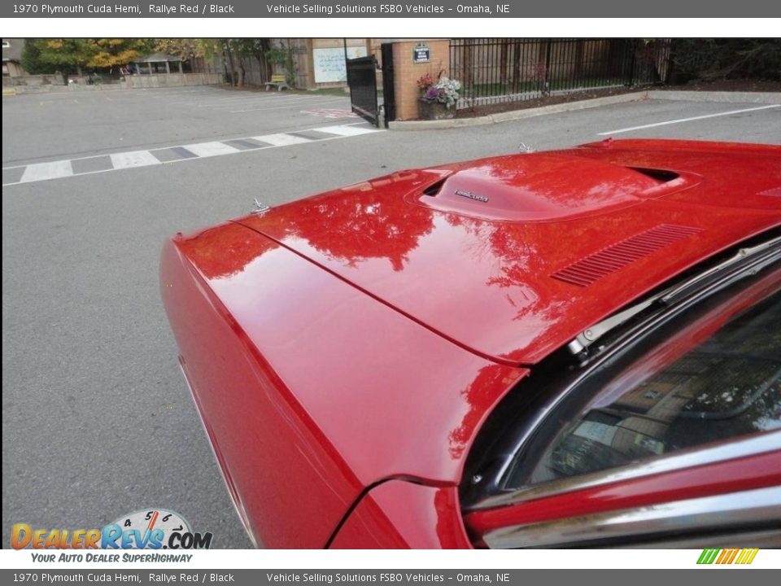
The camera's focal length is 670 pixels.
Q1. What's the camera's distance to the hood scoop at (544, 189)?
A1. 5.3 ft

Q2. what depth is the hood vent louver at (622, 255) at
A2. 4.2 ft

